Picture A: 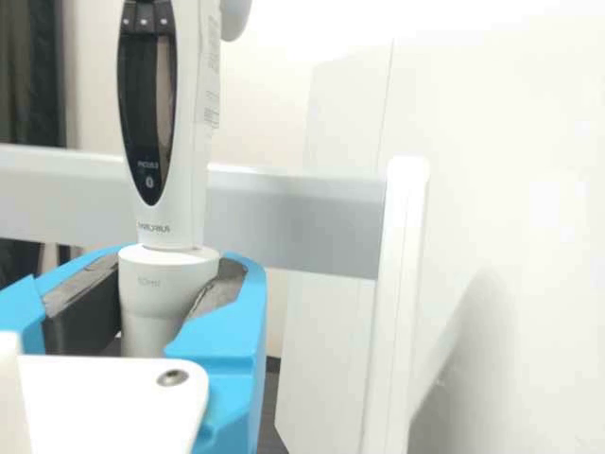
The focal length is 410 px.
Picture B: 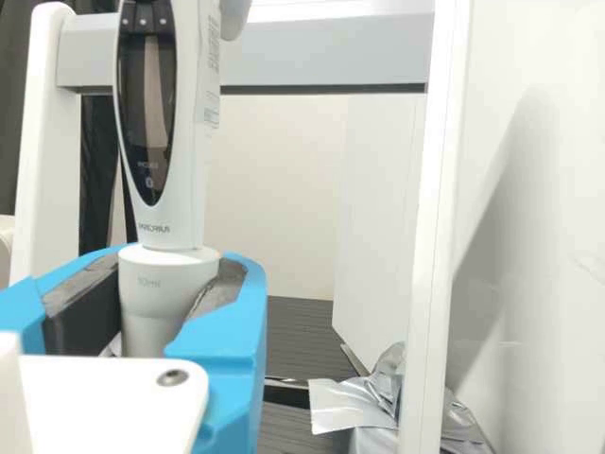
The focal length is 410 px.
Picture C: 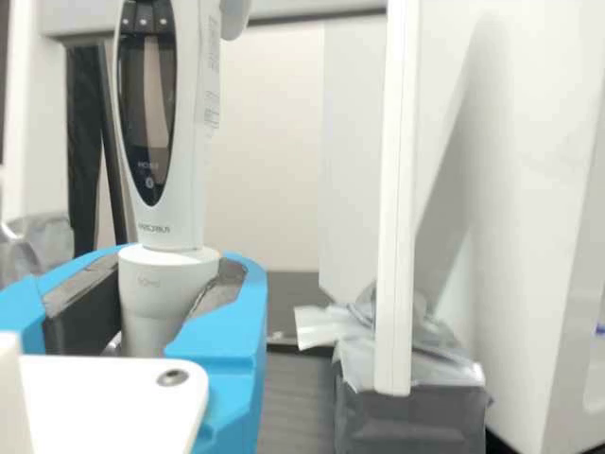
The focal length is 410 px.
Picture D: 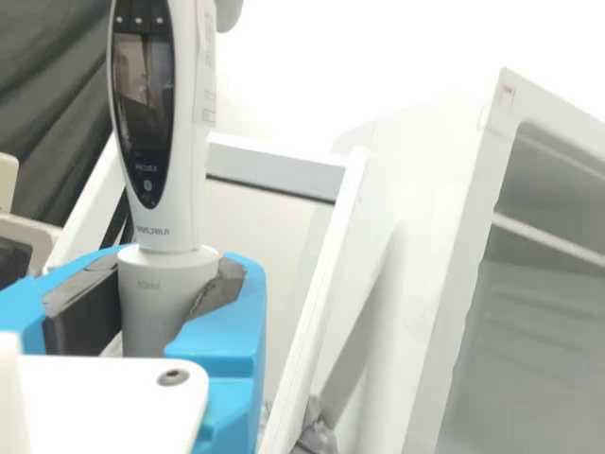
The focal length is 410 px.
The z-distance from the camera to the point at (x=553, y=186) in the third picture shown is 245 millimetres.
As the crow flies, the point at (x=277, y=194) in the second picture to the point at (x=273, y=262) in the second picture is 184 millimetres.
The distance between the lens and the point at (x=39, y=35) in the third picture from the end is 285 millimetres.
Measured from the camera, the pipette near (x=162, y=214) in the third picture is 111 millimetres away.
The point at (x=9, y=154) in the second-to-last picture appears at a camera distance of 294 millimetres.
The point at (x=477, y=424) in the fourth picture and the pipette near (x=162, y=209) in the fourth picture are 672 millimetres apart.
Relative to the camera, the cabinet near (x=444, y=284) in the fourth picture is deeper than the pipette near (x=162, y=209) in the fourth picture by 240 millimetres.
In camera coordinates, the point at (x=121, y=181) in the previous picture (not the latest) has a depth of 1064 millimetres.
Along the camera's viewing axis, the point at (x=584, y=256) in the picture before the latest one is 239 millimetres out.
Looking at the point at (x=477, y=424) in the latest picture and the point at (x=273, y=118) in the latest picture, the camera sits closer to the point at (x=477, y=424) in the latest picture.
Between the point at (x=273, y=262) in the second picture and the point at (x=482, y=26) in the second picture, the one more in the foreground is the point at (x=482, y=26) in the second picture.
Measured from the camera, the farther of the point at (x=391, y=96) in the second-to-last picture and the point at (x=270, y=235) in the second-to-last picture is the point at (x=270, y=235) in the second-to-last picture.
